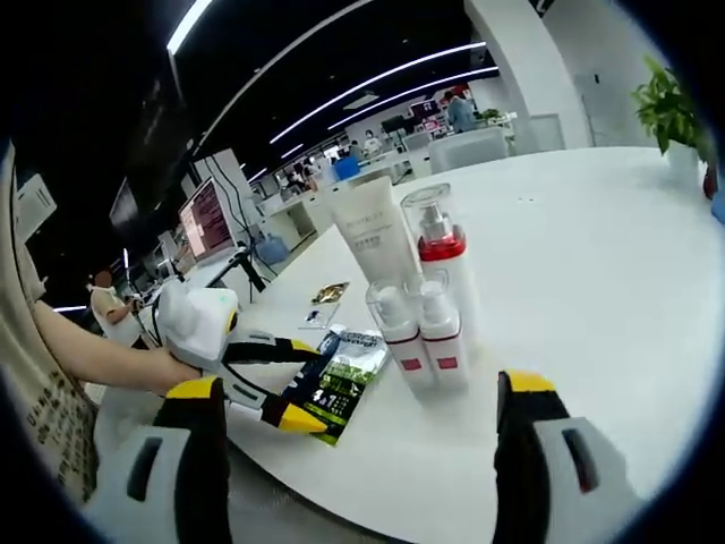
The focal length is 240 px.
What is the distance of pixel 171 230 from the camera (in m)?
3.693

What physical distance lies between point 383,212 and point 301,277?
0.463m

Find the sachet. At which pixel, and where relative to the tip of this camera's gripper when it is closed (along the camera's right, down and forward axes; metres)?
[340, 385], offset (-0.034, 0.076, 0.124)

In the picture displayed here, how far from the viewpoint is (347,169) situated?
2.783 meters

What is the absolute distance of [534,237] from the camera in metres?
0.316

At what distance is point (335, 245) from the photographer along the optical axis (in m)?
0.700

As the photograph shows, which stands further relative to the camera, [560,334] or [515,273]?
[515,273]

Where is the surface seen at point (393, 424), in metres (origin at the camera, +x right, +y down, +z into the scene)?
(0.031, 0.142, 0.187)

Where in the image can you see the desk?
(590, 249)

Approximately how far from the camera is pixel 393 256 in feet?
0.641

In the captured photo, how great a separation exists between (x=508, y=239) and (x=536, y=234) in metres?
0.055

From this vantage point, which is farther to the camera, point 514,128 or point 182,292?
point 514,128

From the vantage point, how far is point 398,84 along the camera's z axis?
13.717ft

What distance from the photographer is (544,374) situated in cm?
15.1

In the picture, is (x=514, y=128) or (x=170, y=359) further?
(x=514, y=128)

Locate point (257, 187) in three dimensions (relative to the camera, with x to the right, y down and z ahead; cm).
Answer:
(-241.7, -198.9, 503.0)

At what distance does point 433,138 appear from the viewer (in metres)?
2.857

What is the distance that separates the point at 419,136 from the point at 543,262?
126.42 inches

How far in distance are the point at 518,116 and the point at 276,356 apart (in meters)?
3.020
